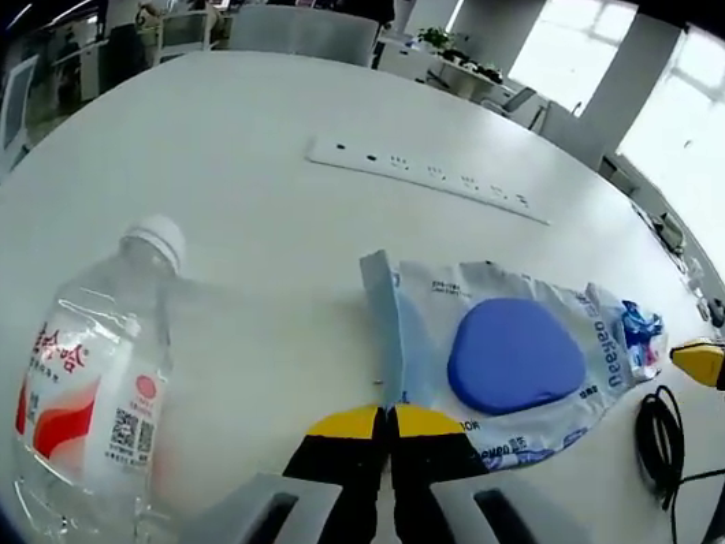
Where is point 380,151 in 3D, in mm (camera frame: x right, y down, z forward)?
(18, -130, 290)

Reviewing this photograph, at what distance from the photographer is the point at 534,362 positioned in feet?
0.47

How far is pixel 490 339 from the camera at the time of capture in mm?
149

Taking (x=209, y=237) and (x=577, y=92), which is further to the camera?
(x=577, y=92)

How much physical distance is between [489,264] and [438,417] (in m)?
0.13

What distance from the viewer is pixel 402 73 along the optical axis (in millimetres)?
2333

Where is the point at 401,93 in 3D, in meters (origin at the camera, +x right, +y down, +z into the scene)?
(0.073, -0.369, 0.511)

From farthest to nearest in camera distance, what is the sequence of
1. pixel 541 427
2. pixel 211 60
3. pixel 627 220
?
1. pixel 627 220
2. pixel 211 60
3. pixel 541 427

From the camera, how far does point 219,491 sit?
0.262 feet

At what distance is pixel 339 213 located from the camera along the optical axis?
205 mm

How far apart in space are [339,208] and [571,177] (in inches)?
25.67

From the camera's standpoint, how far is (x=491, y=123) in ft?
1.93

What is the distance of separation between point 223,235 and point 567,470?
0.859 ft

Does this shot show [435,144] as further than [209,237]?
Yes

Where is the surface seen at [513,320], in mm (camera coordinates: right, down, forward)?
(94, 30, 162)

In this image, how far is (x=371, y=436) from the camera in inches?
3.13

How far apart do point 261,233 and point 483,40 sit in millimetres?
5714

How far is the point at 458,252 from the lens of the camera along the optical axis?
0.21 meters

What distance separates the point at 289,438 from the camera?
0.345 ft

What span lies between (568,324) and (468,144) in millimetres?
329

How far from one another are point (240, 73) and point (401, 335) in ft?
1.79

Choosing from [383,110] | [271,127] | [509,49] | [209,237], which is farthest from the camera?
[509,49]

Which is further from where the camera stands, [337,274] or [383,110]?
[383,110]
